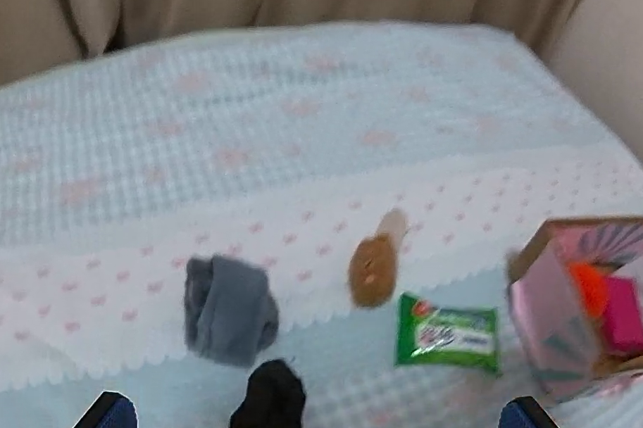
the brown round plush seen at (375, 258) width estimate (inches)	1.9
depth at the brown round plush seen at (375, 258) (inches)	17.2
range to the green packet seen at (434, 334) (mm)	415
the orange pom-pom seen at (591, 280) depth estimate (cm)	42.8
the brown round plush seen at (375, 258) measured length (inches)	2.9
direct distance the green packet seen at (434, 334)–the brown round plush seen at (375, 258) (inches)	3.8
